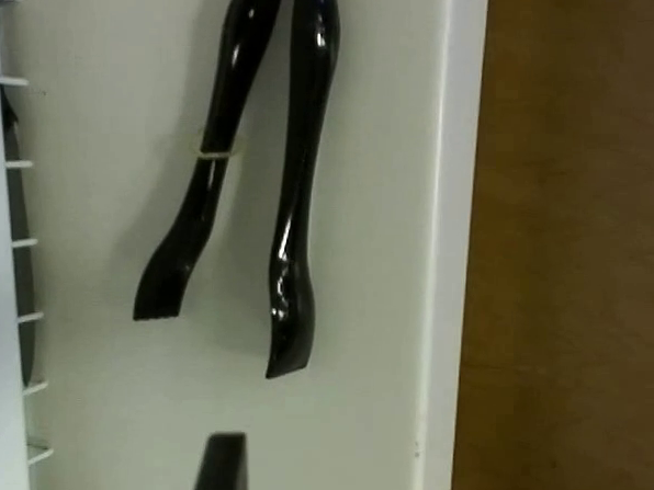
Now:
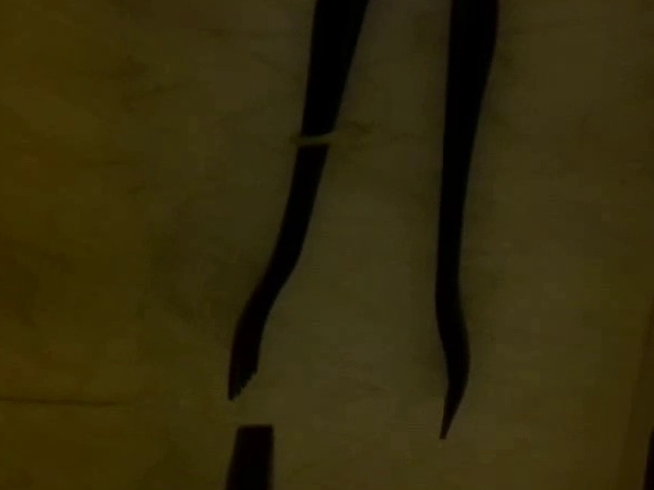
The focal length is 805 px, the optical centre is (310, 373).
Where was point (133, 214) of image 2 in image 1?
[529, 245]
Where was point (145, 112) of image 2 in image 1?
[549, 185]
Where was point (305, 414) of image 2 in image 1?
[620, 387]
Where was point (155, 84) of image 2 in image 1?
[558, 170]
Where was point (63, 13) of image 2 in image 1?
[513, 131]
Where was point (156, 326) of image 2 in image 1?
[529, 317]
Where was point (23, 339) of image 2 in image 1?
hidden
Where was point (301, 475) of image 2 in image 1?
[610, 433]
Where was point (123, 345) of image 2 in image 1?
[505, 328]
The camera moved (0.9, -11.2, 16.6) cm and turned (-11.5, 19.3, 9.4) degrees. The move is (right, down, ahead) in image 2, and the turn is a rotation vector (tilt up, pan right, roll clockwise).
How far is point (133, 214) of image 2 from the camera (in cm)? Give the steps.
In image 1: (529, 245)
Lens distortion: small
Without the rotation = (529, 245) rotated by (11.5, -19.3, -9.4) degrees = (219, 64)
Disparity in y = 64 - 214 = -150 px
Pixels from centre = 64 - 373 = -309 px
Depth = (focal length * move down - pixels from centre * move ahead) / disparity = (805 * (-11.2) - (-309) * 16.6) / (-150) = (-9016 - (-5129.4)) / (-150) = -3886.6 / (-150) = 25.9 cm
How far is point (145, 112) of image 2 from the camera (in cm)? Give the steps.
In image 1: (549, 185)
Lens distortion: small
Without the rotation = (549, 185) rotated by (11.5, -19.3, -9.4) degrees = (230, -3)
Disparity in y = -3 - 112 = -115 px
Pixels from centre = -3 - 373 = -376 px
Depth = (focal length * move down - pixels from centre * move ahead) / disparity = (805 * (-11.2) - (-376) * 16.6) / (-115) = (-9016 - (-6241.6)) / (-115) = -2774.4 / (-115) = 24.1 cm
